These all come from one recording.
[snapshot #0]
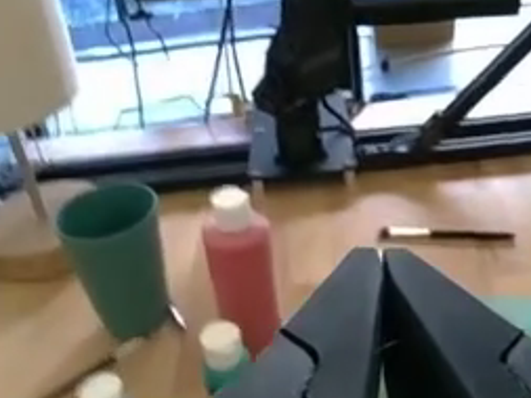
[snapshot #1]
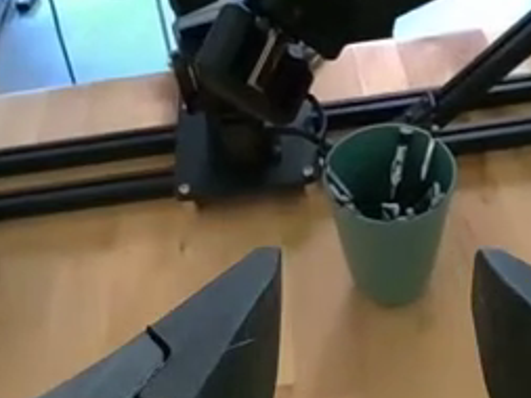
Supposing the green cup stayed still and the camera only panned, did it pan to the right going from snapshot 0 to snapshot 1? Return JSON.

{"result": "no"}

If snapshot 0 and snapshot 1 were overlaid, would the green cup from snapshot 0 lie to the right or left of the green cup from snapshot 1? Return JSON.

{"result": "left"}

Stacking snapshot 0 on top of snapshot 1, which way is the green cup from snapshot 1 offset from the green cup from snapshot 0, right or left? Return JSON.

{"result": "right"}

